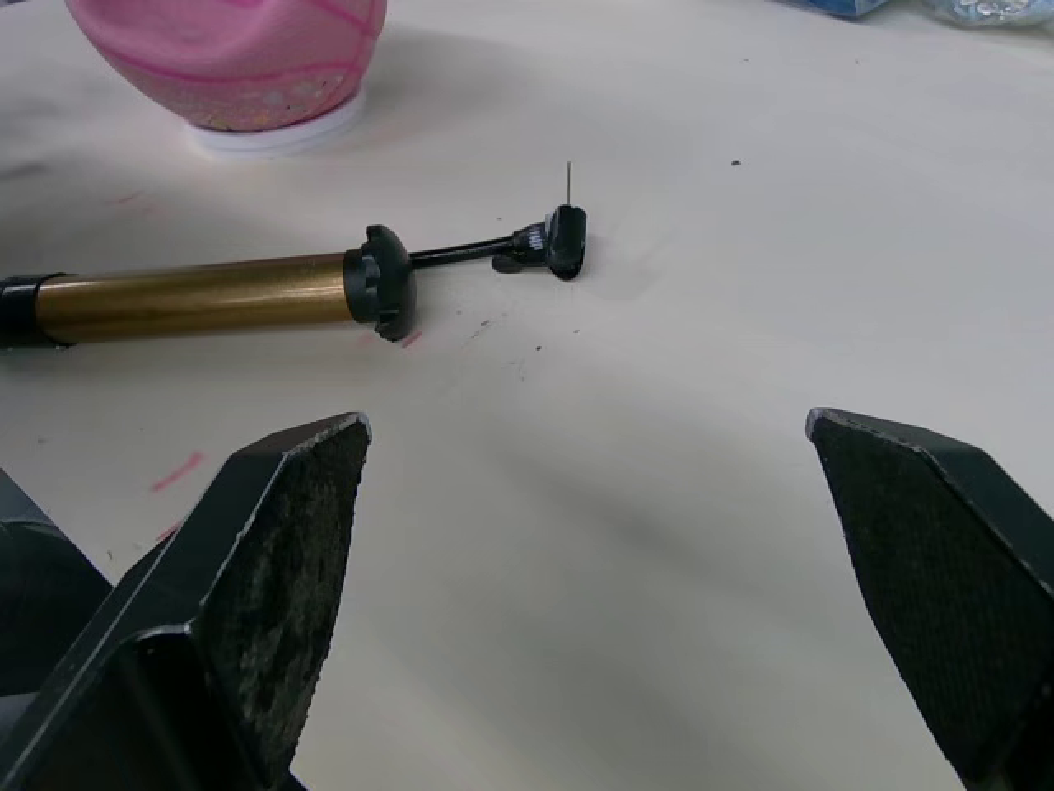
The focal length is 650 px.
Query: Depth of the gold cylinder at pixel (242, 295) from the viewer (mm)?
Result: I'd estimate 259 millimeters.
Query: Does the gold cylinder at pixel (242, 295) fit in 50 millimeters of space side to side? (yes/no)
Result: yes
